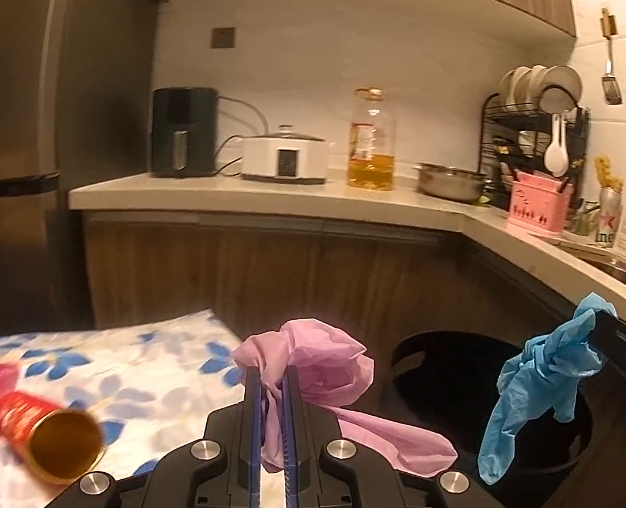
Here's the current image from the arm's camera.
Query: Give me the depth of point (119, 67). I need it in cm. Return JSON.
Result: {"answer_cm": 92.8}
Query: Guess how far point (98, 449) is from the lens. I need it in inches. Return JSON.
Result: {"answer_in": 9.0}
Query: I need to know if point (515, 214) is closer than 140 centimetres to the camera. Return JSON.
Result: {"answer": true}
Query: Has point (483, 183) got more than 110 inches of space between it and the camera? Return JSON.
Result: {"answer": false}
